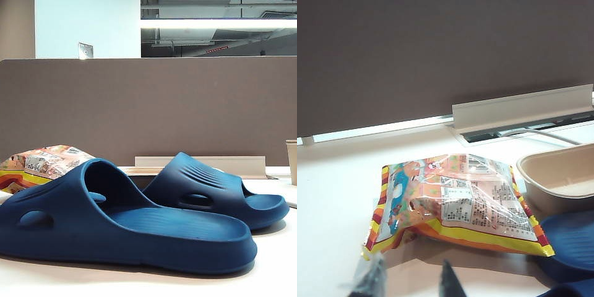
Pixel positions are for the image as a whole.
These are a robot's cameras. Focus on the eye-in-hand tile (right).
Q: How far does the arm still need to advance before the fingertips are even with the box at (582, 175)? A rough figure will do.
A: About 12 inches.
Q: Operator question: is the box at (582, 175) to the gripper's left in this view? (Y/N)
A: N
